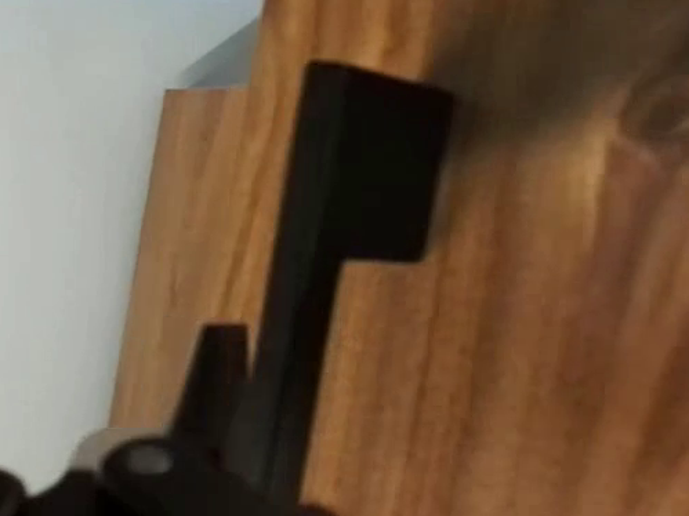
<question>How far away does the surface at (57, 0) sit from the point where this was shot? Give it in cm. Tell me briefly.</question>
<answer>The surface at (57, 0) has a depth from the camera of 84.5 cm.</answer>
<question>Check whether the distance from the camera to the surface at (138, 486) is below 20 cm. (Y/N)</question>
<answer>Y</answer>
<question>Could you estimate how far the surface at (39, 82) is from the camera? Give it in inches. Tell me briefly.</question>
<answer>The surface at (39, 82) has a depth from the camera of 33.3 in.</answer>
